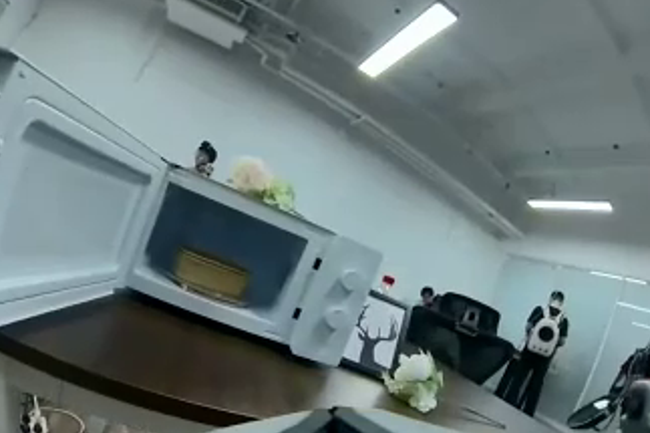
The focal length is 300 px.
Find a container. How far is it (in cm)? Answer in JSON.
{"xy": [210, 278], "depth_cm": 58.0}
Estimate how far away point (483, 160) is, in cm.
409.4
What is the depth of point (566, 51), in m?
2.23
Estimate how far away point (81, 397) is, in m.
0.26
